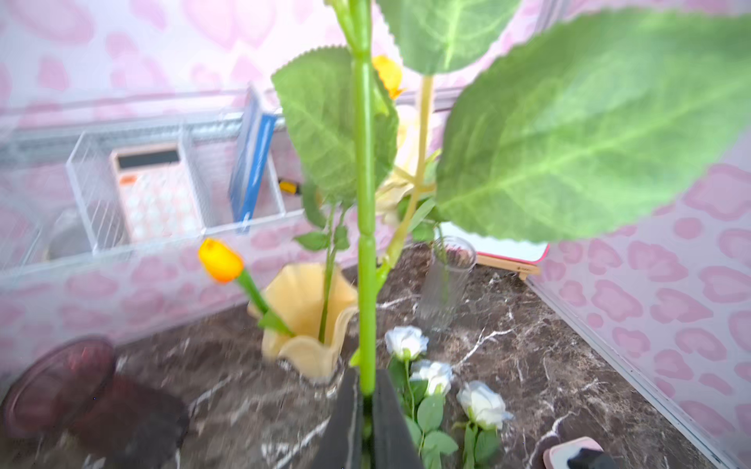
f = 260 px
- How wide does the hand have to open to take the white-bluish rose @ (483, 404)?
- 6.1 cm
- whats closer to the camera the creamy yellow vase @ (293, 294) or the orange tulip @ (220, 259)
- The orange tulip
